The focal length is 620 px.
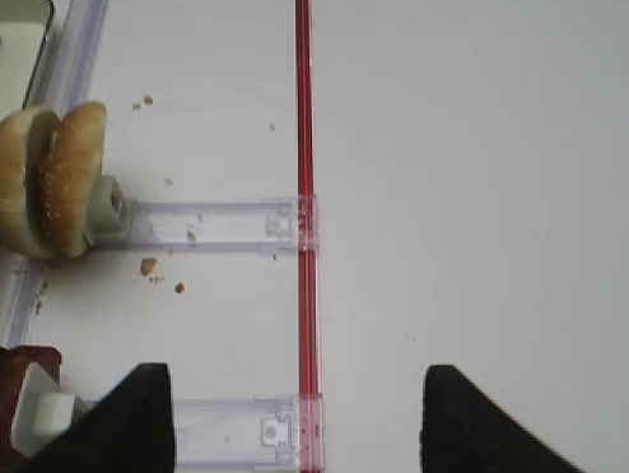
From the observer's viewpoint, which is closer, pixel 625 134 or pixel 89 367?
pixel 89 367

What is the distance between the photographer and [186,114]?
0.441 m

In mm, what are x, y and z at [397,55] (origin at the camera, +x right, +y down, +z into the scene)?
(63, -138, 478)

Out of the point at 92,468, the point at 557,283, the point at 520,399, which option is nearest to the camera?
the point at 92,468

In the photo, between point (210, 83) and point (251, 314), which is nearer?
point (251, 314)

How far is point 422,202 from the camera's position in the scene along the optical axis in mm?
405

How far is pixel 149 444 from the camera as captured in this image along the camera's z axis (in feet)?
0.332

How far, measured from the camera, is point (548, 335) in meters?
0.358

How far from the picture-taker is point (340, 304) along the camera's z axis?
1.195 ft

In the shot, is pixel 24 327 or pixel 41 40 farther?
pixel 41 40

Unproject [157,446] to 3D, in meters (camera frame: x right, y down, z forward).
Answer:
(-0.027, 0.036, 0.105)

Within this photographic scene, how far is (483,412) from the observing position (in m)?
0.096

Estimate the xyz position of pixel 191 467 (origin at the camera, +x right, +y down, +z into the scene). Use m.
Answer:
(-0.062, 0.117, 0.314)

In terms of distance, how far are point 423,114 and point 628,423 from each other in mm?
234

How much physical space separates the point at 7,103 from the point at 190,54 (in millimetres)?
136

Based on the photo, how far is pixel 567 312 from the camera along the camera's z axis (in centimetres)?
36.5

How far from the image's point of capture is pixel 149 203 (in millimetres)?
399

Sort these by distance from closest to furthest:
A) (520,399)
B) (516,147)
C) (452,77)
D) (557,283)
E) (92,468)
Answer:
1. (92,468)
2. (520,399)
3. (557,283)
4. (516,147)
5. (452,77)

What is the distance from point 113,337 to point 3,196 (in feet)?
0.322

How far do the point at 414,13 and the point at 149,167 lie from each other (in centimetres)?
24.8

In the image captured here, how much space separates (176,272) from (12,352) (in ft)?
0.356

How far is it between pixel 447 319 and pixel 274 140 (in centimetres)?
16.9

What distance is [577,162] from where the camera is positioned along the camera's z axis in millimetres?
425
